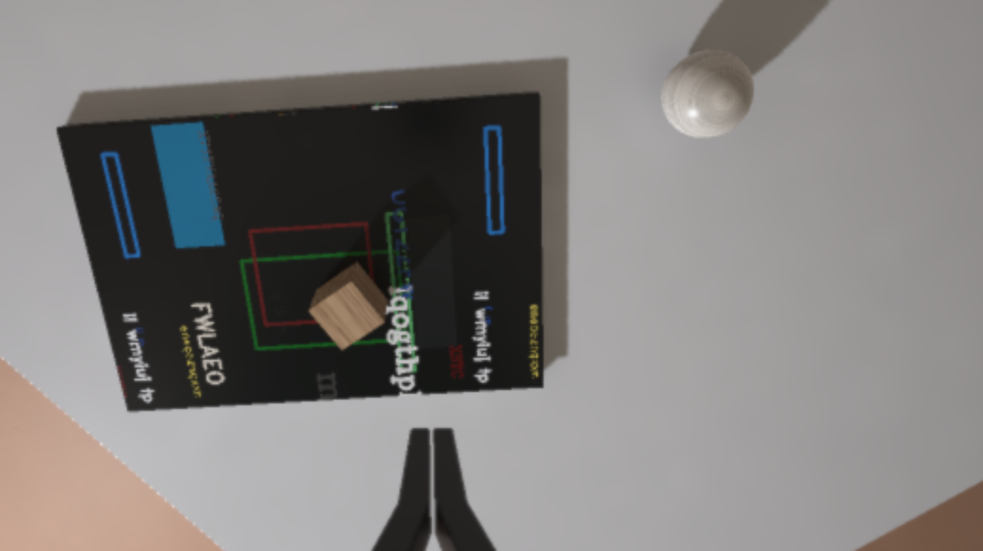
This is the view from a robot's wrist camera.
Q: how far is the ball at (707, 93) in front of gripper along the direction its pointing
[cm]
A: 17.0
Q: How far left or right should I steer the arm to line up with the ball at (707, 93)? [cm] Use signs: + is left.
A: -12.2
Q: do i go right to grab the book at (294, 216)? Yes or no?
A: No.
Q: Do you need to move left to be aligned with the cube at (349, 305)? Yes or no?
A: Yes.
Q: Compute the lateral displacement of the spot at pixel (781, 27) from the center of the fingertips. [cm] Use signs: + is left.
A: -16.9
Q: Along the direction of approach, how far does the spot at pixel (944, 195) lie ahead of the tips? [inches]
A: 8.1
